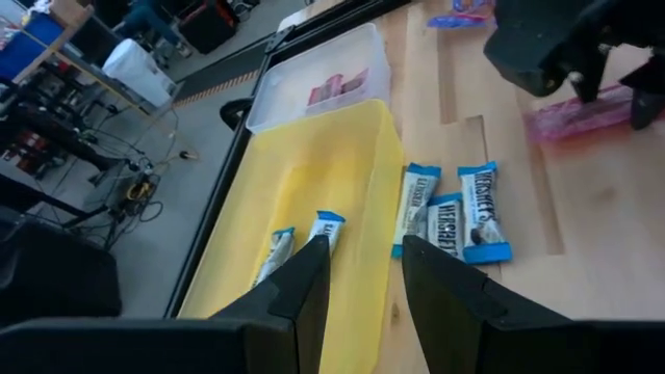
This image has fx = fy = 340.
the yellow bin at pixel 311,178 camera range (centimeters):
43
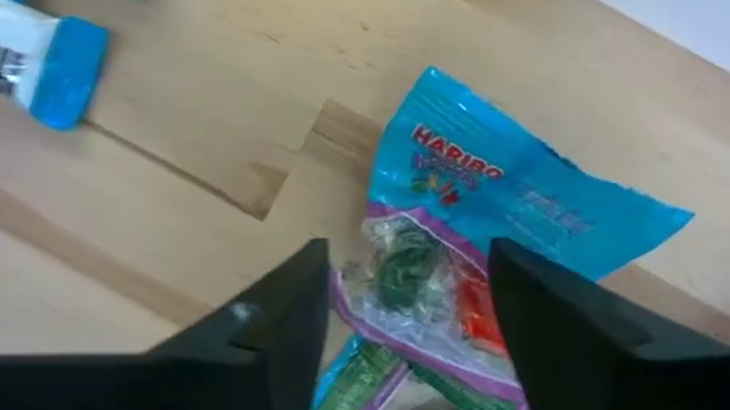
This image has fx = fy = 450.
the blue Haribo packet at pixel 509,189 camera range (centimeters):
11
